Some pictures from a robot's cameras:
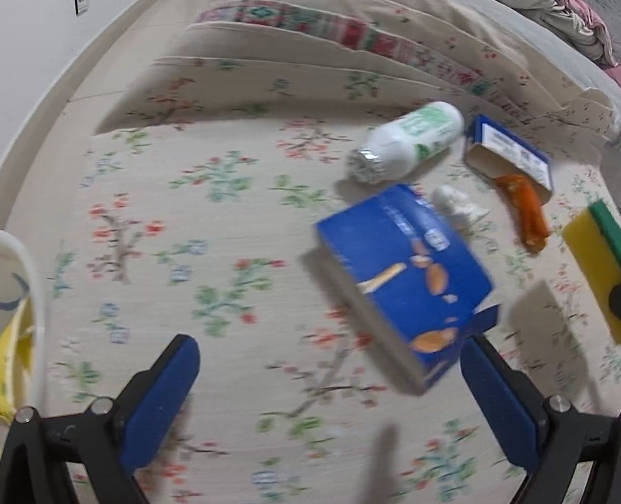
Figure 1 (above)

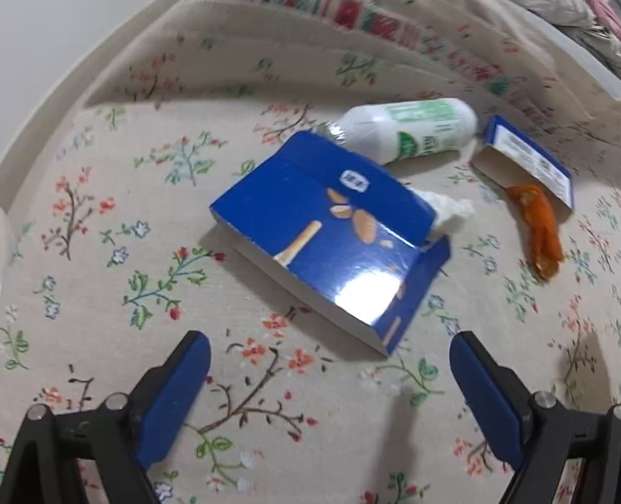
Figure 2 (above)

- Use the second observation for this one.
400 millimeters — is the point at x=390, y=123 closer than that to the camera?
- Yes.
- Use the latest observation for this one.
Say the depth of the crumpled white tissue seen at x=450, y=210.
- That's 156 millimeters.
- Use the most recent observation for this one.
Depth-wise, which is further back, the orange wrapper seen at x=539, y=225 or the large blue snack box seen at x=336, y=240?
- the orange wrapper
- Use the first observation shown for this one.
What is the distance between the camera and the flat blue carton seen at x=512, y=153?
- Approximately 228 millimeters.
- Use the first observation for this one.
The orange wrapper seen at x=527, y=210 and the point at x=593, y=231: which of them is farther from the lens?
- The orange wrapper seen at x=527, y=210 is deeper.
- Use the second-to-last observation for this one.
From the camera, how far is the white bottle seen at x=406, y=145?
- Approximately 194 millimeters.
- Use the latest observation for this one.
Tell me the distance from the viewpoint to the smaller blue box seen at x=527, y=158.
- Estimated at 191 millimeters.
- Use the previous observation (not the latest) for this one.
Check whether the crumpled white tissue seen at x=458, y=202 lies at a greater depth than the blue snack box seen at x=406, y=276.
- Yes.
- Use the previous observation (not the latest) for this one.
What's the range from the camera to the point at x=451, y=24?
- I'd estimate 198 millimeters.
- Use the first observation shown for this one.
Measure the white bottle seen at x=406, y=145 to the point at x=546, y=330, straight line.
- I'd say 165 millimeters.
